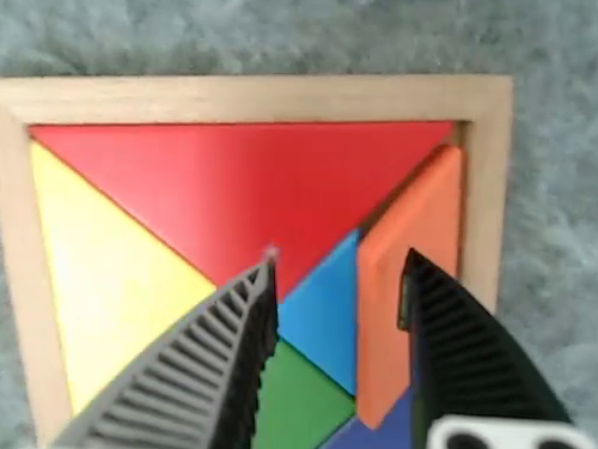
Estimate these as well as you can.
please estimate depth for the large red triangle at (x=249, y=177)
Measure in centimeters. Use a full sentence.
In camera coordinates, the large red triangle at (x=249, y=177) has a depth of 13 centimeters.
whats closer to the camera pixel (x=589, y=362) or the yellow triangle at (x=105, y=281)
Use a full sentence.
Of pixel (x=589, y=362) and the yellow triangle at (x=105, y=281), the shallower in depth is the yellow triangle at (x=105, y=281).
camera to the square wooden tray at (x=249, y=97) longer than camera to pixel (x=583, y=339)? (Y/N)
N
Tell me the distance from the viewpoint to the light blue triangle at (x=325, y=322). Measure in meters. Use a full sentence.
The light blue triangle at (x=325, y=322) is at a depth of 0.14 meters.
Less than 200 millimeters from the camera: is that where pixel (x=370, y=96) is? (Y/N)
Y
